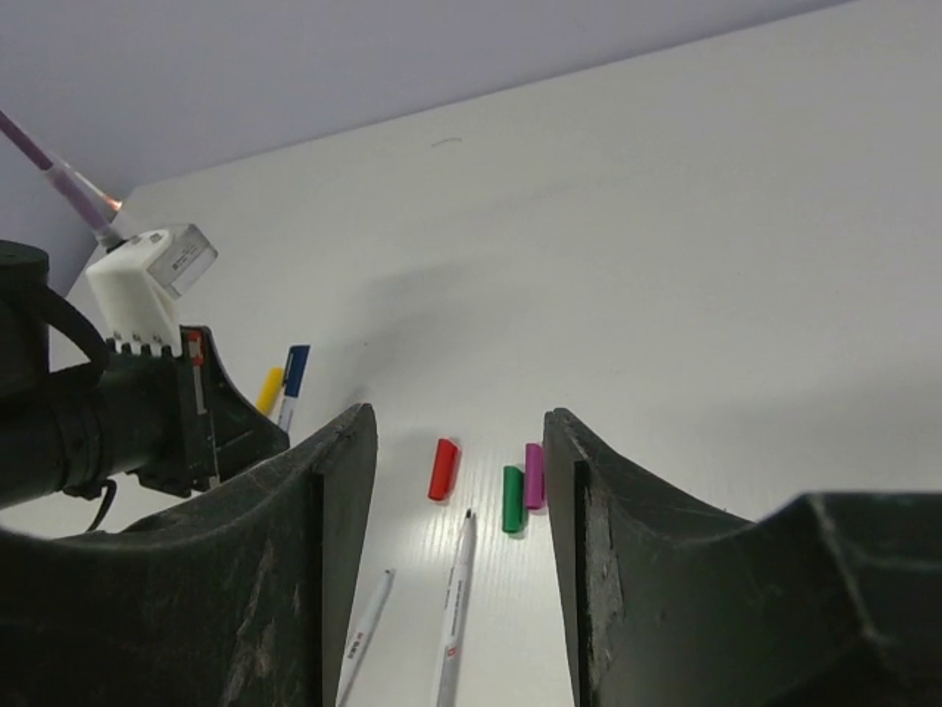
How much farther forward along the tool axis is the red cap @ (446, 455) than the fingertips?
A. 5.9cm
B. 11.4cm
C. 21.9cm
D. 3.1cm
B
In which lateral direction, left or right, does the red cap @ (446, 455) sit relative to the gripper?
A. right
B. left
B
